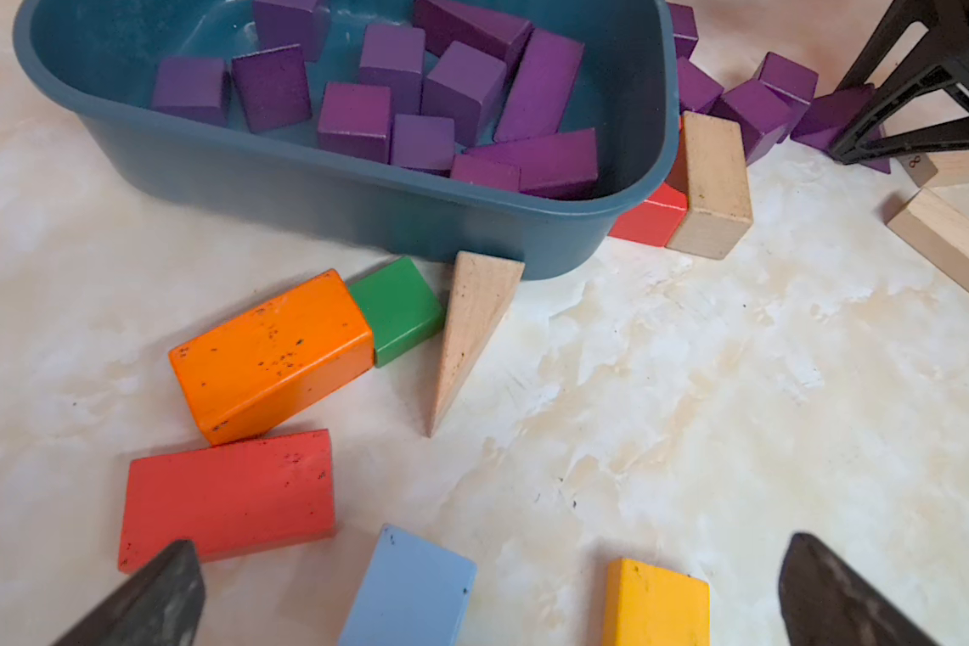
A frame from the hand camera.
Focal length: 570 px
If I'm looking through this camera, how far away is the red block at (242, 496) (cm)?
Approximately 17.5 centimeters.
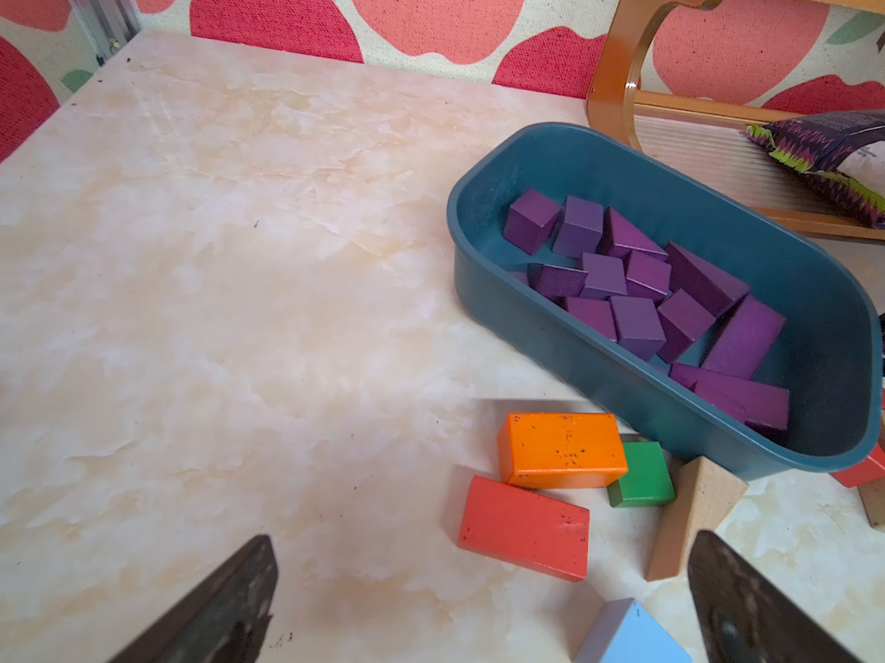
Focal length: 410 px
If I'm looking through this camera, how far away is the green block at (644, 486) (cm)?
Approximately 21.2 centimeters.
